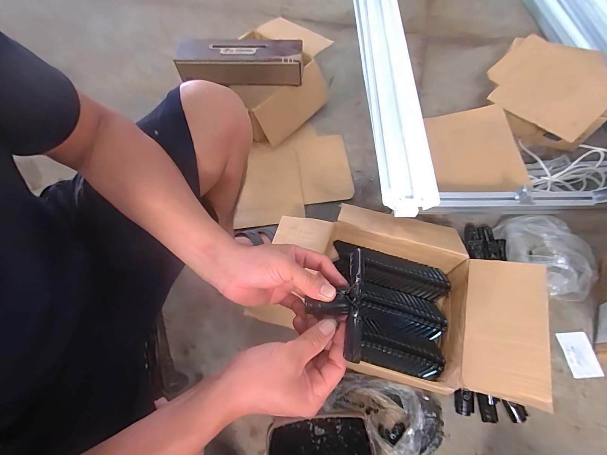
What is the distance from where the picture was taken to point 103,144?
0.352 meters

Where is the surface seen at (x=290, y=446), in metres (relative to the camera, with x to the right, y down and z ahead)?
(-0.027, 0.456, 0.608)

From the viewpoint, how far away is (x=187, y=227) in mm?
347

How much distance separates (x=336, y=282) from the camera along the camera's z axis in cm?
35.4

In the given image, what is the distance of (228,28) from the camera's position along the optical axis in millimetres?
1418

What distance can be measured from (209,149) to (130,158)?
0.108m

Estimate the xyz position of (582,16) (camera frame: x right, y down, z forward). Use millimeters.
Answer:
(1087, -821, 1138)

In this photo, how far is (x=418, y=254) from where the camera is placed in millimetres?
722

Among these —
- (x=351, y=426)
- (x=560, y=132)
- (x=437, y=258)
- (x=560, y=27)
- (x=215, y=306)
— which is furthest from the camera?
(x=560, y=27)

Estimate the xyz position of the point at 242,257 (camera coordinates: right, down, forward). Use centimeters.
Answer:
(-6.9, 3.4, 33.1)

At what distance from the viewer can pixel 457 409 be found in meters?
0.631

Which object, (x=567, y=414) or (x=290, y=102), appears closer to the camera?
(x=567, y=414)

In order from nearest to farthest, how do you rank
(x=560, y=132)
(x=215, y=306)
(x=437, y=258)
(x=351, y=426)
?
(x=351, y=426), (x=437, y=258), (x=215, y=306), (x=560, y=132)

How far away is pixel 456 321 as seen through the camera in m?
0.663

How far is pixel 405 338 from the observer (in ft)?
2.223

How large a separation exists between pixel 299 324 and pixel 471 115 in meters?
0.901

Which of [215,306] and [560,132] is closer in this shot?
[215,306]

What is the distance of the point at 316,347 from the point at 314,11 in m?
1.574

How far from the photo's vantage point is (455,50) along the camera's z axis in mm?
1184

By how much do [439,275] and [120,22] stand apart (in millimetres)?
1872

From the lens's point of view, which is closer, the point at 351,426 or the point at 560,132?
the point at 351,426

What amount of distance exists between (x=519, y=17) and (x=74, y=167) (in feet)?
5.753

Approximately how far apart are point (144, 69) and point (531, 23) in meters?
1.687
